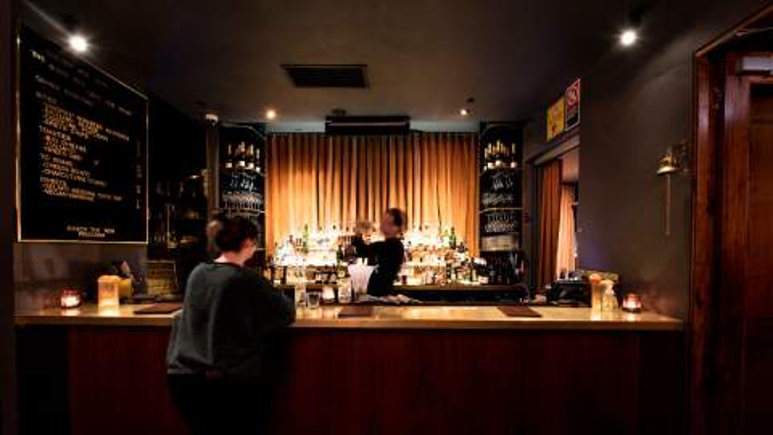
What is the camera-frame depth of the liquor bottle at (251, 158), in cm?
531.6
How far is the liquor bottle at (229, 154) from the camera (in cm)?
525.0
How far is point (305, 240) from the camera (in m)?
5.477
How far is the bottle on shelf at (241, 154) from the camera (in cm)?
524.6
